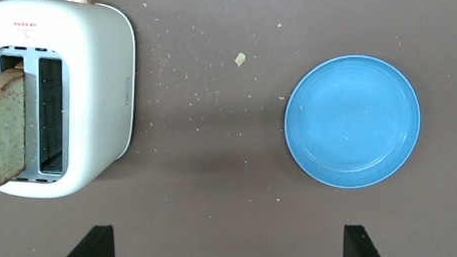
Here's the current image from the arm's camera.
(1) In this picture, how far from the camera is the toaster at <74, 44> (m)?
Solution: 0.409 metres
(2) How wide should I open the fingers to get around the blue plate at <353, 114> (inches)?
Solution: 7.7 inches
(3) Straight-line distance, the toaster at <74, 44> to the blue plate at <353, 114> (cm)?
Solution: 38.8 centimetres
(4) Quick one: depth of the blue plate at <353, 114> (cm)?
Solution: 58.0 centimetres
